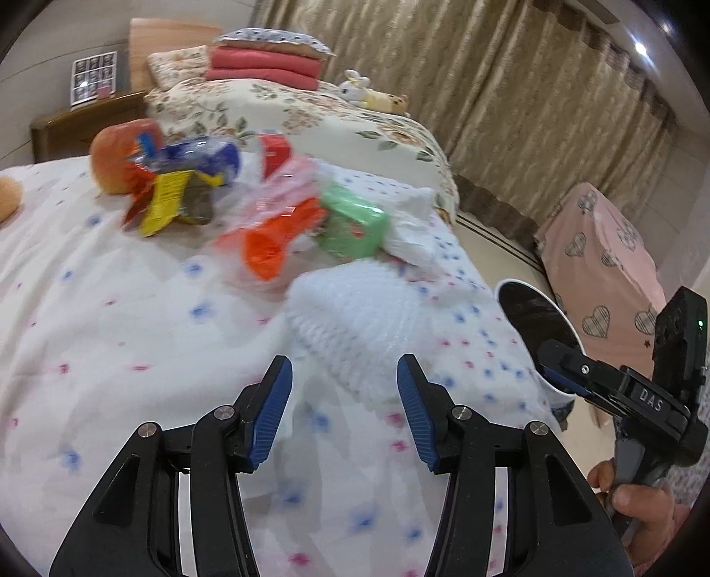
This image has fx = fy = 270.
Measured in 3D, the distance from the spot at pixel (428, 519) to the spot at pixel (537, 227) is 2356 mm.
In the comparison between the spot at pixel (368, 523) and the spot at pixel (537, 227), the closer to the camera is the spot at pixel (368, 523).
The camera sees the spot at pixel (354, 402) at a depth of 144 mm.
